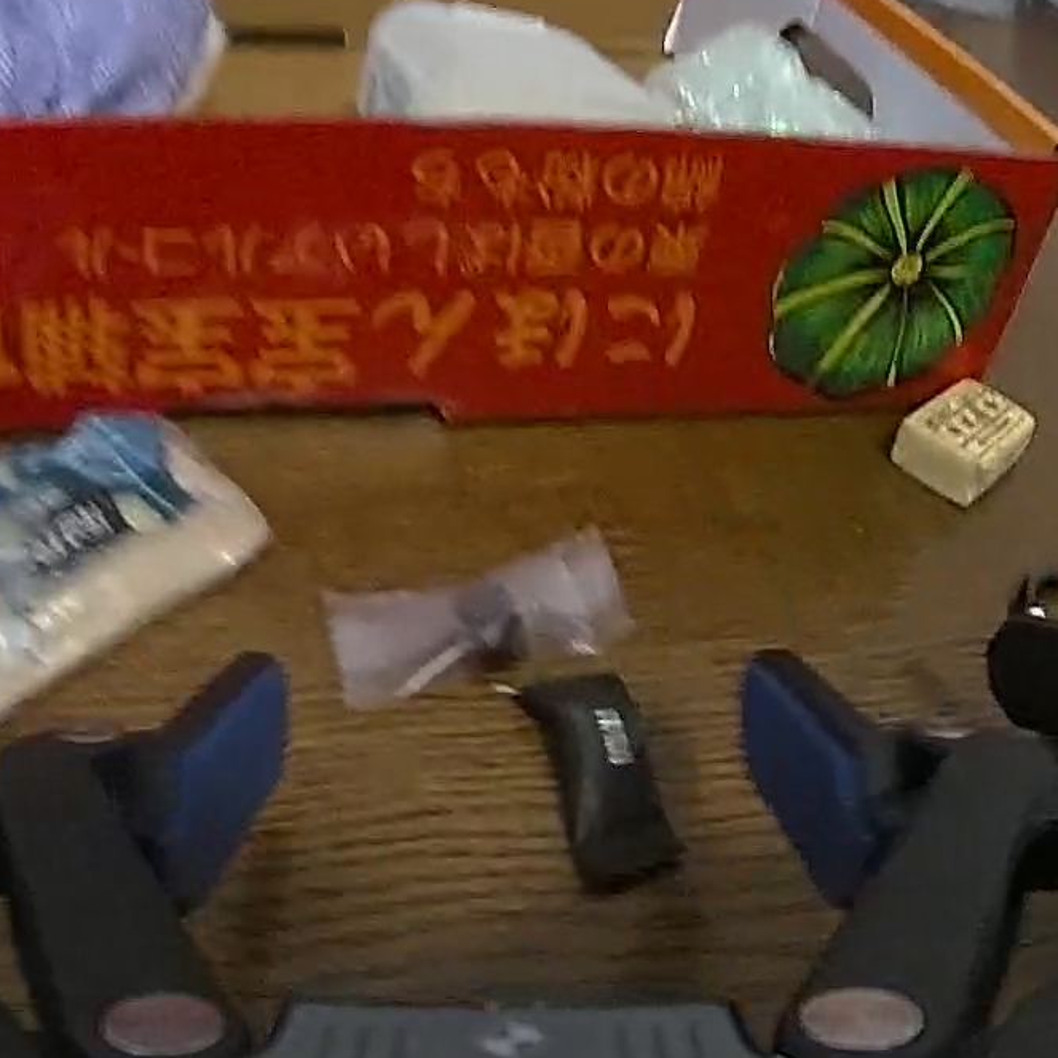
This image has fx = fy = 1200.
<question>Rotate this picture by 180°. Which side is the beige eraser on relative to the black clip, left or right?</question>
<answer>Left</answer>
<question>If this photo were mirrored left-to-right, would the black clip appear on the left or right of the beige eraser?</question>
<answer>Right</answer>
